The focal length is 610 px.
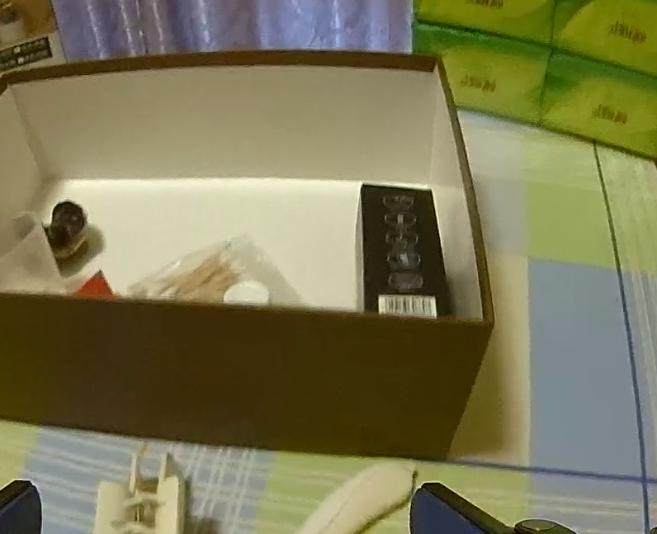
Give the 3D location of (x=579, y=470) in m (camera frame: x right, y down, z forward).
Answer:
(0.150, 0.112, 0.326)

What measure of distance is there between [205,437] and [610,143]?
46.3 cm

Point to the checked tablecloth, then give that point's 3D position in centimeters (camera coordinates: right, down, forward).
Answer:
(592,300), at (19.1, 1.9, 41.8)

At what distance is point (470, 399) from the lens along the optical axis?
0.360 metres

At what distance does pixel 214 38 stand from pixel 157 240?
1.195 meters

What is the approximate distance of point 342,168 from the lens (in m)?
0.494

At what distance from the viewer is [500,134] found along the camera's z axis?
563 millimetres

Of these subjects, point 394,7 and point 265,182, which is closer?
point 265,182

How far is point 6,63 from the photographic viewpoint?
547 mm

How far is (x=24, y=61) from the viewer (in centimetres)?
55.5

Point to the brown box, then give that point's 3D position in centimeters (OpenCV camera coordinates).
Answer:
(196, 382), at (-6.4, 5.6, 29.3)

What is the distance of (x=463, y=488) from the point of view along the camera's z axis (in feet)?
1.049

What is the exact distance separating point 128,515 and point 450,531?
0.669 ft

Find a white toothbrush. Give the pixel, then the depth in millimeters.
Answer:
(332, 518), 294 millimeters

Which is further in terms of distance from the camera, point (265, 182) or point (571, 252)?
point (265, 182)

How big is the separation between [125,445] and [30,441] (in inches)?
2.49

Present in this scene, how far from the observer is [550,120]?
560 millimetres

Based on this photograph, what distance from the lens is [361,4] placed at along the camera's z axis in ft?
4.617

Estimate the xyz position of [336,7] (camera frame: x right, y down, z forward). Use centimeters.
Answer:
(3.7, -63.6, 142.7)
